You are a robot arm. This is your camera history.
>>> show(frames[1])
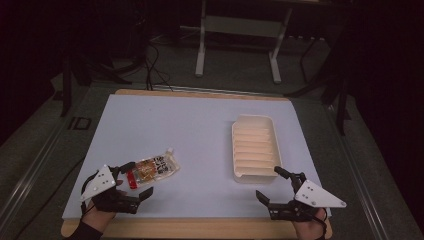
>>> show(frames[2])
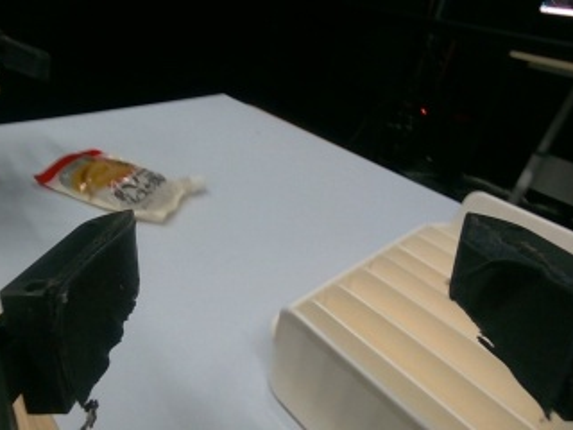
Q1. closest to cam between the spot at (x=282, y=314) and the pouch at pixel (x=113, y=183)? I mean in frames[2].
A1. The spot at (x=282, y=314) is in front.

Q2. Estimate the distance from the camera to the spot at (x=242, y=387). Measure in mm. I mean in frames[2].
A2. Somewhere near 251 millimetres.

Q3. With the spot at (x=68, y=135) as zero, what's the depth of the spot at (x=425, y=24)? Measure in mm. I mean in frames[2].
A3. My estimate is 690 millimetres.

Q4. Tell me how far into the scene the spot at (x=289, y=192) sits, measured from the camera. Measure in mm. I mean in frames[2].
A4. The spot at (x=289, y=192) sits about 483 millimetres away.

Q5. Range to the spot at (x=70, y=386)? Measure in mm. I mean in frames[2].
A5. It's roughly 64 millimetres from the lens.

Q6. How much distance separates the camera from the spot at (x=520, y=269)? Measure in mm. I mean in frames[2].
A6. Estimated at 74 millimetres.

